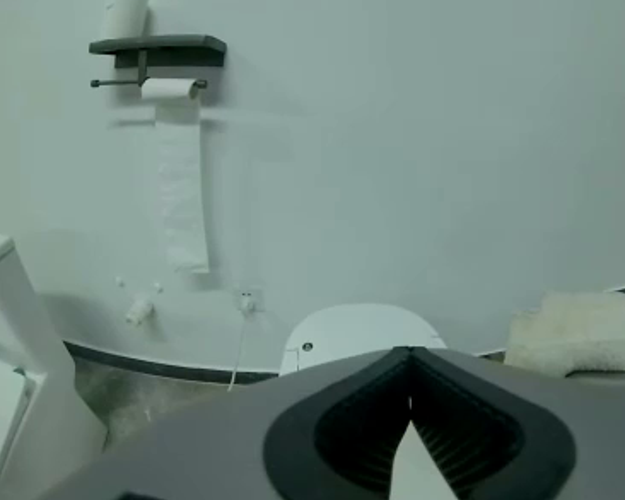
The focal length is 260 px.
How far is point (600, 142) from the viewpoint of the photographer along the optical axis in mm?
435

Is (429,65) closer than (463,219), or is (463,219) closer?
(429,65)

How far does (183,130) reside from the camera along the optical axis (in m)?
0.507

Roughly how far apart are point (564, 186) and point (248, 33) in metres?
0.961

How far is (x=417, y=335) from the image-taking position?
543 millimetres

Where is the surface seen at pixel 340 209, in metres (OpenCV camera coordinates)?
(0.066, -0.099, 0.624)

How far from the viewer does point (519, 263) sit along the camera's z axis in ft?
2.227

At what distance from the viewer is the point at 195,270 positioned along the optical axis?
0.649 metres

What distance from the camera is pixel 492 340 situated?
87.9 centimetres

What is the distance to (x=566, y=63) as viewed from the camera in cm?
35.5

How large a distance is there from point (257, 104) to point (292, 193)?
0.211m

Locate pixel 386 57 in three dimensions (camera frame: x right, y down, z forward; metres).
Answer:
(0.129, -0.407, 0.443)

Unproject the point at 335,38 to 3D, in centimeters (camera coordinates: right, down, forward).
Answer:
(1.7, -42.9, 43.7)

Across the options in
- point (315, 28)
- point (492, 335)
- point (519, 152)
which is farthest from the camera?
point (492, 335)

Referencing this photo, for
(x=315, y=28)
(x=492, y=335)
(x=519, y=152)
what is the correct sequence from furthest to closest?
(x=492, y=335) > (x=519, y=152) > (x=315, y=28)

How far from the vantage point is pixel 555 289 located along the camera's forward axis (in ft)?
2.426

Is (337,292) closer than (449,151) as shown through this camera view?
No

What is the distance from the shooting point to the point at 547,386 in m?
0.052

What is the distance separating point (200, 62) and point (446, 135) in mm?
572

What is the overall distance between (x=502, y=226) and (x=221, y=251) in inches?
31.41

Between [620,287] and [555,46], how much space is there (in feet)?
4.528

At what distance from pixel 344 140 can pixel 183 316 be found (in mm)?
713
